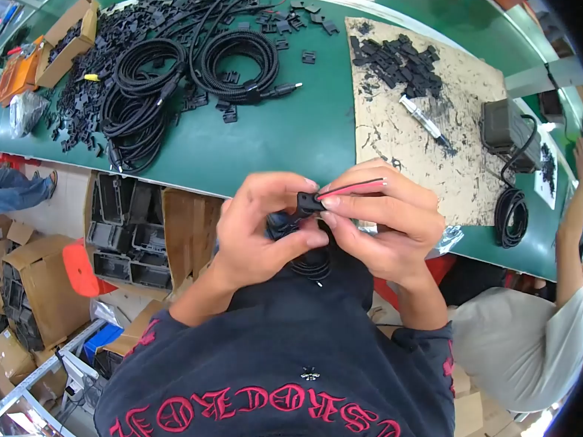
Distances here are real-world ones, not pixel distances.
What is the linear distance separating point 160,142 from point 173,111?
0.06 m

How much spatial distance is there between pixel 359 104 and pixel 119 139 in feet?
1.37

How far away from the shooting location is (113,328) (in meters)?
1.30

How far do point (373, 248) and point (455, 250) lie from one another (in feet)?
1.05

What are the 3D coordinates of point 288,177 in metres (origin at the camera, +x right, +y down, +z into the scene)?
(-0.002, -0.029, 0.160)

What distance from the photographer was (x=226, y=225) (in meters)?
0.17

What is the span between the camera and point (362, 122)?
12.54 inches

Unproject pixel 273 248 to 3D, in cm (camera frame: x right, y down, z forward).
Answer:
(-1.5, 2.4, 18.8)

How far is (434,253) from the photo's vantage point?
357 mm

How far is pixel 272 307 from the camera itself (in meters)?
0.38

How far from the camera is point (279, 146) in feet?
1.07

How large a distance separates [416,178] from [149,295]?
158.5 cm

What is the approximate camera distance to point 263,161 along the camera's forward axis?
1.084 ft

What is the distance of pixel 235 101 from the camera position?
0.994 ft

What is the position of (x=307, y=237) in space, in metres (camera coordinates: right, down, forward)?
(0.012, 0.014, 0.167)

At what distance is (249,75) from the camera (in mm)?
308
